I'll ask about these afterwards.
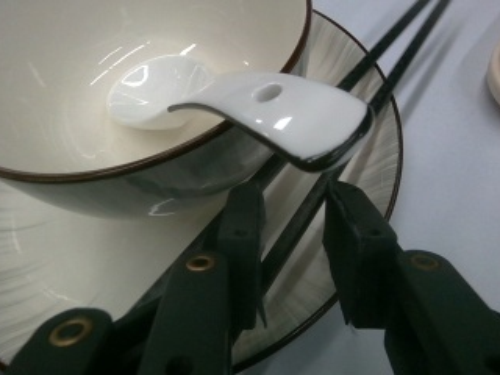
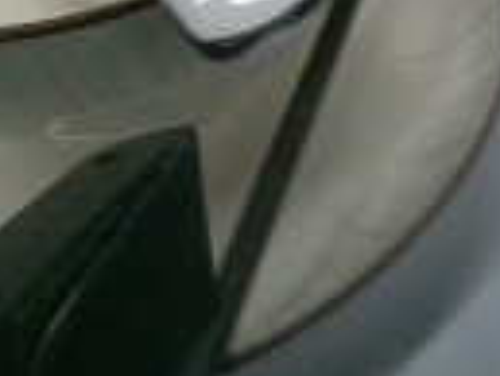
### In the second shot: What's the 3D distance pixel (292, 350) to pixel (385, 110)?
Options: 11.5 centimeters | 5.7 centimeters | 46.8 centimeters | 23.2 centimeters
5.7 centimeters

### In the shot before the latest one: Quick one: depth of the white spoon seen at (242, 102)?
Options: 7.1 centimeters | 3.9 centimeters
7.1 centimeters

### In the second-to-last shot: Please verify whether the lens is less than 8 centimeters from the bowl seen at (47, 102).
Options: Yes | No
No

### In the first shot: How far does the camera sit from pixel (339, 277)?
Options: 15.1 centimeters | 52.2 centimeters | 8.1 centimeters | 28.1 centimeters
8.1 centimeters

